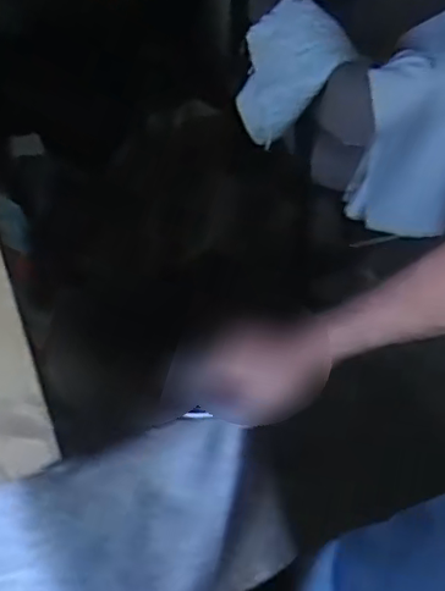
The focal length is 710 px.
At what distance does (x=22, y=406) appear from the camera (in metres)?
0.710

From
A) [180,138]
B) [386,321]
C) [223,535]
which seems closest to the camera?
[386,321]

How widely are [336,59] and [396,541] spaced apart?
730 mm

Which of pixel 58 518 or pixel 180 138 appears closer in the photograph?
pixel 58 518

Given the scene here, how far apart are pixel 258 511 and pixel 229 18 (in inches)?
44.88

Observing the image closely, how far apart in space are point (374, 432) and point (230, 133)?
0.836 metres

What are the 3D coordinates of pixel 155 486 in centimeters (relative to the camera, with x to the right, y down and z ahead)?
(-6.6, 18.6, 70.5)

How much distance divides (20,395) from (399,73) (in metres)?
0.694

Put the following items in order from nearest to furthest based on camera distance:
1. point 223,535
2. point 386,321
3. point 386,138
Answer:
1. point 386,321
2. point 223,535
3. point 386,138

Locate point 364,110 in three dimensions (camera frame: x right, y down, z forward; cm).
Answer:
(22.2, -29.0, 111.2)

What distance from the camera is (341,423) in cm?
144.3

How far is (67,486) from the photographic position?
0.672 meters

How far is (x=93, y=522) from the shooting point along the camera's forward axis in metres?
0.666

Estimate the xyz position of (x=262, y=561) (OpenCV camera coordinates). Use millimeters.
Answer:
(38, 259, 718)

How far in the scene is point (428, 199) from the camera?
1.164 m

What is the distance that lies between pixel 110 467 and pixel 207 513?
4.03 inches

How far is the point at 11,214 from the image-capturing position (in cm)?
161.2

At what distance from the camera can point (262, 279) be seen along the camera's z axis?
66.48 inches

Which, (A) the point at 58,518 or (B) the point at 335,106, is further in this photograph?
(B) the point at 335,106

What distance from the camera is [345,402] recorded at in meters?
1.430

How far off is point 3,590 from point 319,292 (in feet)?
3.756

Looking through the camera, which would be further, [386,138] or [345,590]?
[386,138]

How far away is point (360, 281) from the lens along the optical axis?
1.638 m
